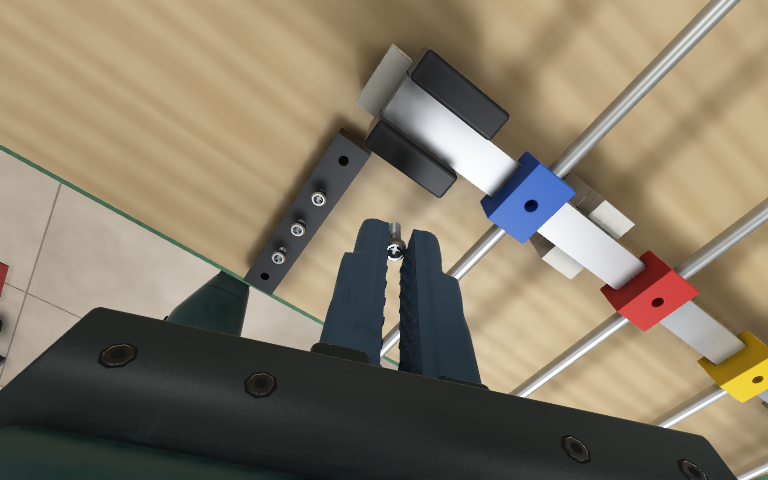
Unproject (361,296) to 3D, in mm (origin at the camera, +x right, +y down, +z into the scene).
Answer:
(-6, 15, 101)

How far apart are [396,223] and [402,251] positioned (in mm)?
21

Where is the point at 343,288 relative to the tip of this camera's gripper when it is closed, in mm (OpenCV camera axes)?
(-15, 11, -49)

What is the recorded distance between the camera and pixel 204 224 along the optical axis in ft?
0.847

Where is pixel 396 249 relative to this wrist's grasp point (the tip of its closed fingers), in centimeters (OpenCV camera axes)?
(0.1, 0.1, -0.1)

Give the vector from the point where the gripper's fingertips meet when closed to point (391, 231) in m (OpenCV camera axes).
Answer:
(-0.001, -0.006, 0.009)

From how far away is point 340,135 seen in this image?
0.213 metres

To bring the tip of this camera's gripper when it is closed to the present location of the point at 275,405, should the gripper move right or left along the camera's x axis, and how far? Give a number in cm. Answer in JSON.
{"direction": "left", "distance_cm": 2.0}

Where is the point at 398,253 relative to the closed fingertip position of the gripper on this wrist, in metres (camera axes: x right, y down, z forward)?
(0.001, 0.003, -0.002)

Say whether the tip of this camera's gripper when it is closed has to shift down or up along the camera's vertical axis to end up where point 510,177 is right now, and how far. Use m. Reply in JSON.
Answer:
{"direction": "up", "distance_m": 0.033}

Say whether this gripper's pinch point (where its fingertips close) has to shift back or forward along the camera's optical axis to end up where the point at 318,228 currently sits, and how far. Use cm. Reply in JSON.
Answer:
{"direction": "forward", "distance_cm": 8.9}

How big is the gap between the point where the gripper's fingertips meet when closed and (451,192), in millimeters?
103

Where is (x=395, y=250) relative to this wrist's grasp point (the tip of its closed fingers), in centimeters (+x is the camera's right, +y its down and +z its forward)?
(0.0, 0.2, 0.0)

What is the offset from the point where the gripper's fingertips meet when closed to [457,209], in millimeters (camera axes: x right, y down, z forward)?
(43, -22, 95)

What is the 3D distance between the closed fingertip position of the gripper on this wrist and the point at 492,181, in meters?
0.066

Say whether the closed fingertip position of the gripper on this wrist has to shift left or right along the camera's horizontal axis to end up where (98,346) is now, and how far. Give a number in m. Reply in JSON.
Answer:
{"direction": "left", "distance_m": 0.046}

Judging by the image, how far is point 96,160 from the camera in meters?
0.239

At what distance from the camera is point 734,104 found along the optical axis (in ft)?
0.696
